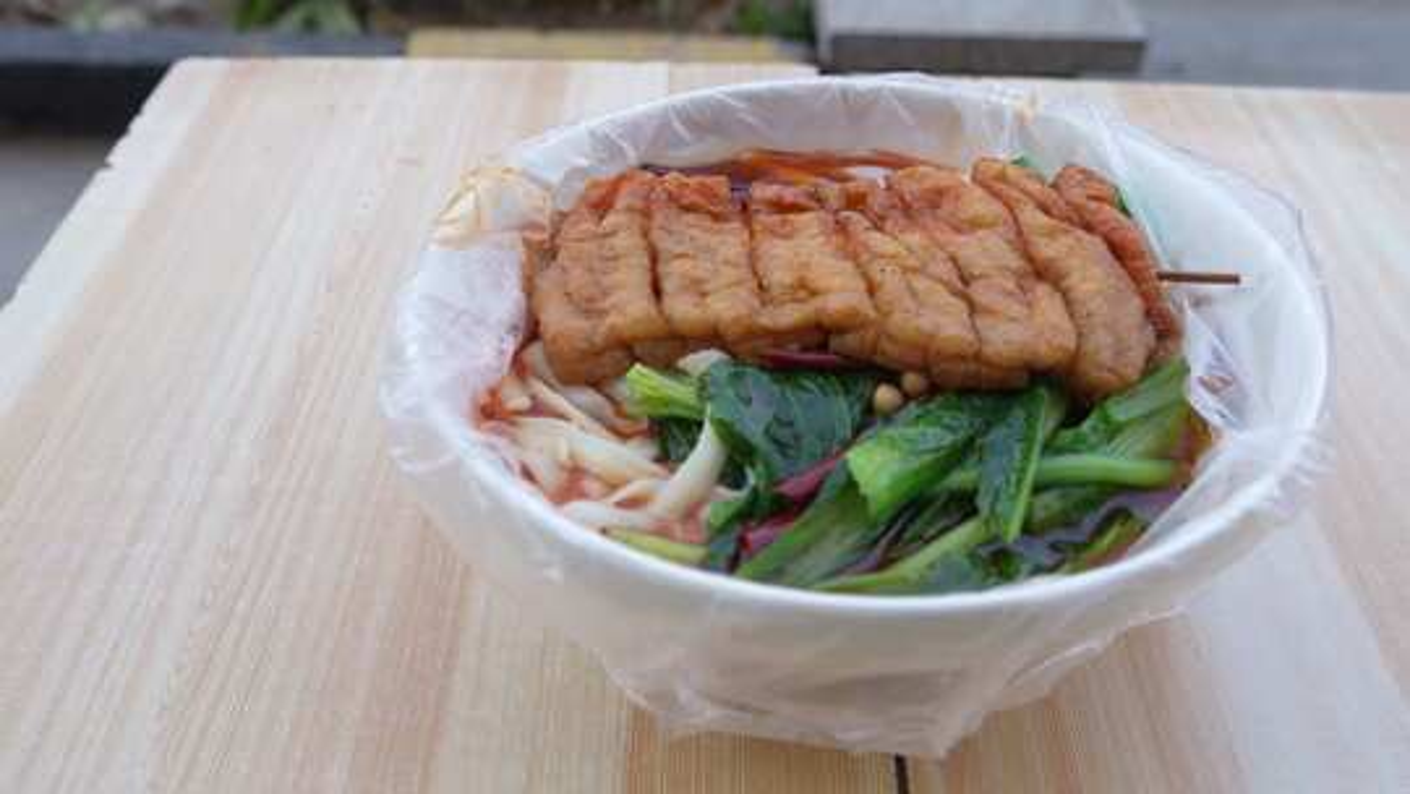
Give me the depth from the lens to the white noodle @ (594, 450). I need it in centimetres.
Maybe 42.5 centimetres.

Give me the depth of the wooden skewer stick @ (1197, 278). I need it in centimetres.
Maybe 44.3 centimetres.

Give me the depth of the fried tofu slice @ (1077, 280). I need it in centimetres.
Maybe 42.8 centimetres.

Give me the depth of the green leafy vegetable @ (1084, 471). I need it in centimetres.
Maybe 40.5 centimetres.

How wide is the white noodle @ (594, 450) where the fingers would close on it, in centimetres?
0.7 centimetres, roughly.

